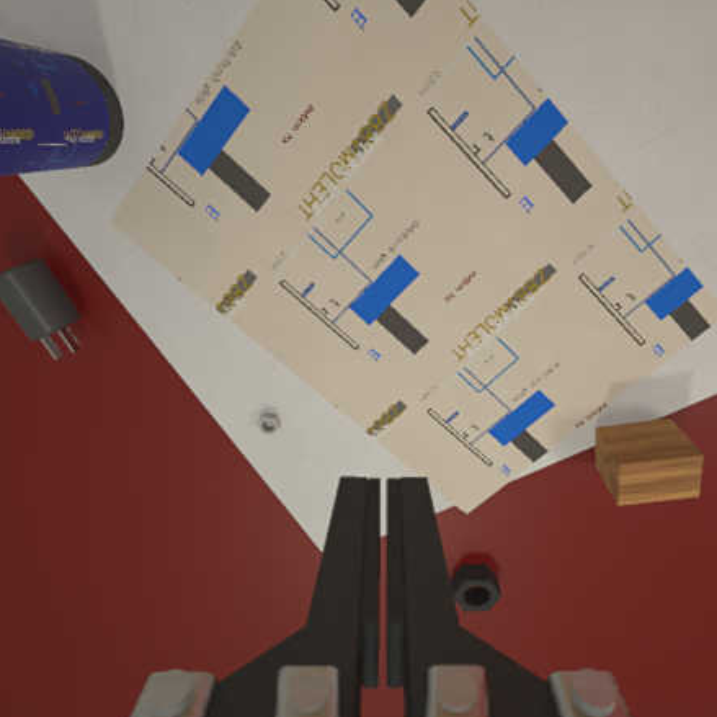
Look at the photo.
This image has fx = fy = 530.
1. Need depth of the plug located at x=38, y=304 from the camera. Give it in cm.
About 30.8 centimetres
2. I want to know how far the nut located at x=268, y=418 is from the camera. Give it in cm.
About 34.9 centimetres
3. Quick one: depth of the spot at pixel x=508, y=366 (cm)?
About 32.7 centimetres
